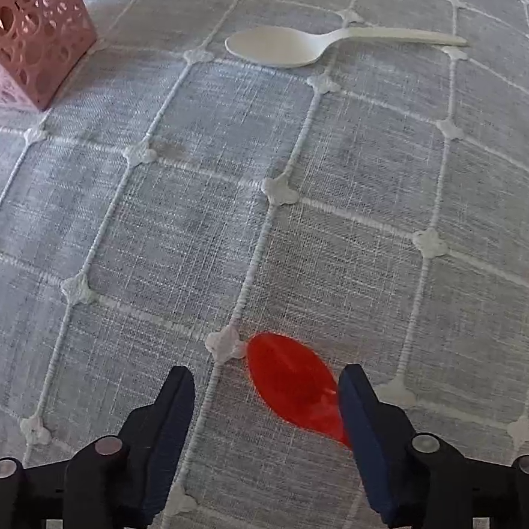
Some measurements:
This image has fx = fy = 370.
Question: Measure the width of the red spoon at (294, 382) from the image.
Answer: 27 mm

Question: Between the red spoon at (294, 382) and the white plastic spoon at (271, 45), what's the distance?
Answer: 165 mm

